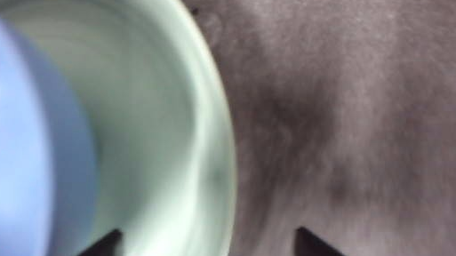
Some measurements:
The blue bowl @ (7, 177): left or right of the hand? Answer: Left
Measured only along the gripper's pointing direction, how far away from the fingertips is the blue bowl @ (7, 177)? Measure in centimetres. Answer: Approximately 5.7 centimetres
